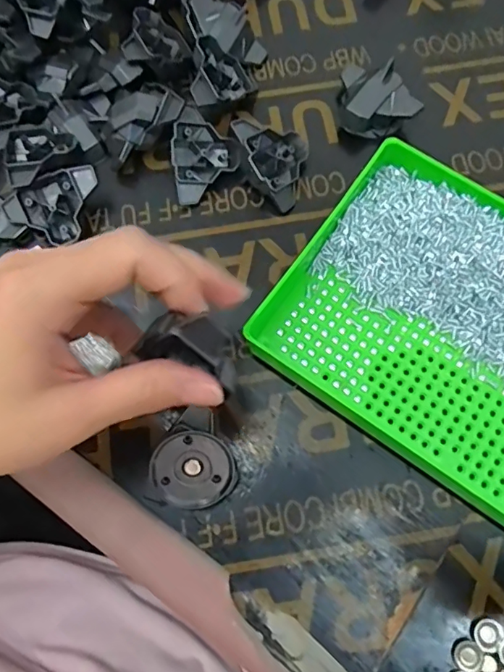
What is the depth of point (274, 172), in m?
0.30
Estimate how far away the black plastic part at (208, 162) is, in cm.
32.4
